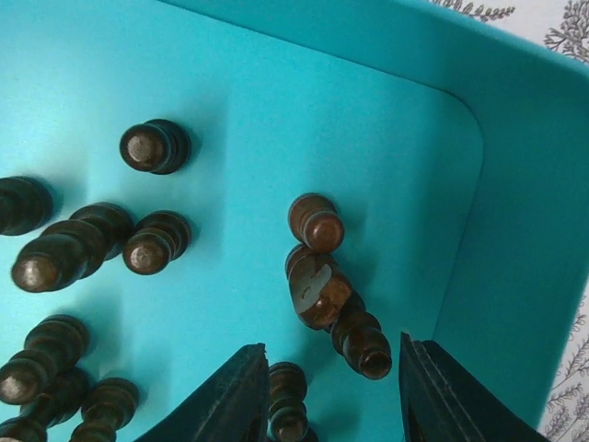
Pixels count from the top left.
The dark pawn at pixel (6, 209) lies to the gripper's left.
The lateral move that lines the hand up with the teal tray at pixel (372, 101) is 0.3 in to the right.
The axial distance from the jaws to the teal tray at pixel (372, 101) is 2.4 in.
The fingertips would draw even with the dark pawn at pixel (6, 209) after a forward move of 0.5 in.
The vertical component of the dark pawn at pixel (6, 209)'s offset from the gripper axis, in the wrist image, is 1.3 in up.
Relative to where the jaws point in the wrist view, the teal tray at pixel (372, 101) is 2.1 in up.
